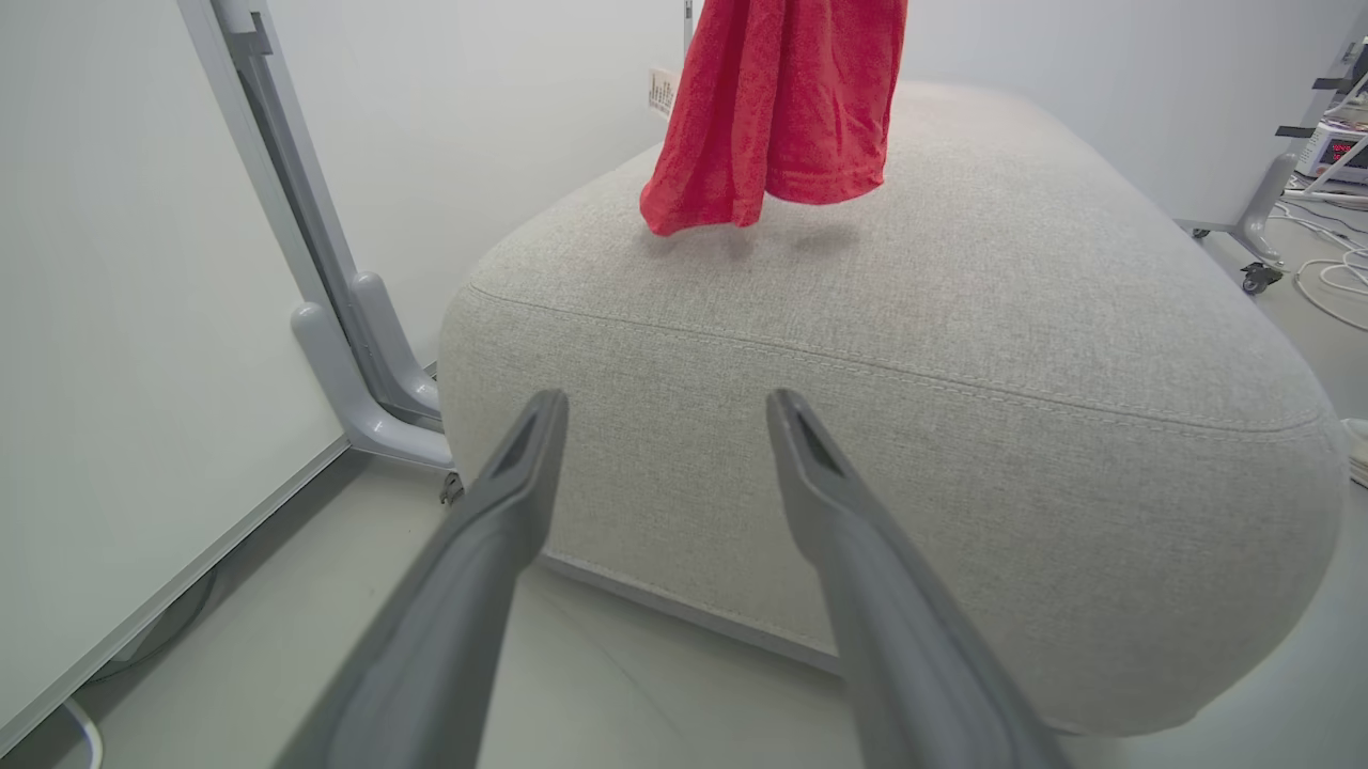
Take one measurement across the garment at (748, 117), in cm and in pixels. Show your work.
Physical size ≈ 12.3 cm
Opposite edges: (671, 117), (888, 117)
Size in the image = 888 - 671 = 217 px
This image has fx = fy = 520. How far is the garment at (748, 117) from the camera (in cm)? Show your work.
Distance from the camera = focal length × physical size / size in the image = 520 × 12.3 / 217 = 29.5 cm
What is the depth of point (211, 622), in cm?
50.3
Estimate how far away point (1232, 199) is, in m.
0.932
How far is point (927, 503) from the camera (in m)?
0.265
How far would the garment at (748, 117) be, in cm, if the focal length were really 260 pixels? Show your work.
Distance from the camera = focal length × physical size / size in the image = 260 × 12.3 / 217 = 14.7 cm
